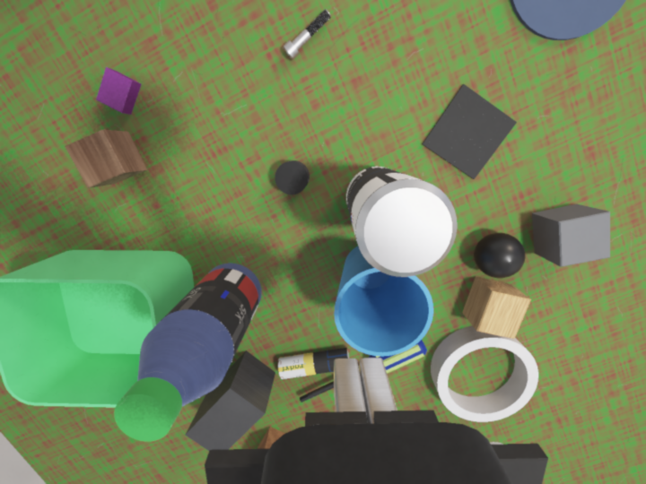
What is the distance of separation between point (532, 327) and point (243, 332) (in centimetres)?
27.9

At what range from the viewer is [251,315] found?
0.29m

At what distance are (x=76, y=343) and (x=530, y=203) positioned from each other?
46.6cm

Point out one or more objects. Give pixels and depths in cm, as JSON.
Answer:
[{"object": "bottle", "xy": [188, 350], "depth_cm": 20.2}, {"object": "can", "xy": [400, 221], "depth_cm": 17.2}, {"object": "cap", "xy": [292, 177], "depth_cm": 27.8}, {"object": "block", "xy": [495, 307], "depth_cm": 28.9}, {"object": "screwdriver", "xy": [388, 363], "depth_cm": 32.2}, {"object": "ball", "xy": [499, 254], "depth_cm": 27.5}]

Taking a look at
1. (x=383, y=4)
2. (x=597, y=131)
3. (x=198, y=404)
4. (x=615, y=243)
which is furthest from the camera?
(x=198, y=404)

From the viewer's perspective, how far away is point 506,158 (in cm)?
29.0

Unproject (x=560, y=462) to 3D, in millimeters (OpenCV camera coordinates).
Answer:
(266, 248, 377)

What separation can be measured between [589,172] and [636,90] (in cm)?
7.0

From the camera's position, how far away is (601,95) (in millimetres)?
275

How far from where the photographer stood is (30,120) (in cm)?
29.3

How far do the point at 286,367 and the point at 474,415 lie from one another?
0.19 metres

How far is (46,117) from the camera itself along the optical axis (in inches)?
11.48

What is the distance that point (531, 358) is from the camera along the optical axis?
31.5 centimetres

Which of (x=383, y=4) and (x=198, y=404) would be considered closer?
(x=383, y=4)

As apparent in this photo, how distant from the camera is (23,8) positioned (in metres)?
0.27

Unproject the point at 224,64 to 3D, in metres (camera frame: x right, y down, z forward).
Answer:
(-0.081, -0.147, 0.276)

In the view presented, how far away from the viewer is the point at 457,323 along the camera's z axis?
1.095 ft

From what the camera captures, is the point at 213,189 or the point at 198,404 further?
the point at 198,404
